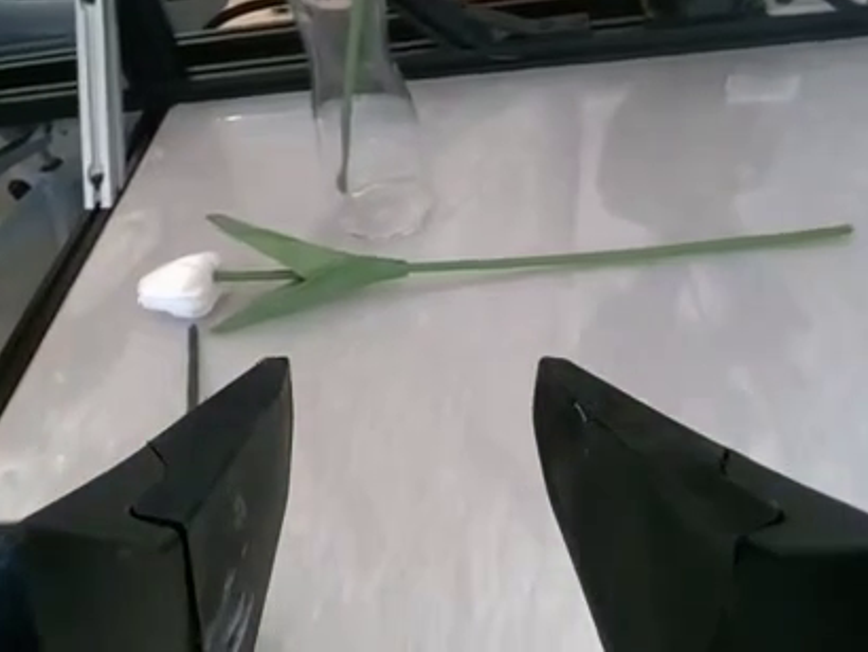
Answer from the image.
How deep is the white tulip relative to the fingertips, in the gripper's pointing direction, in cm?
21.0 cm.
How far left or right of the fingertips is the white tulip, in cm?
Left 9.4 cm.
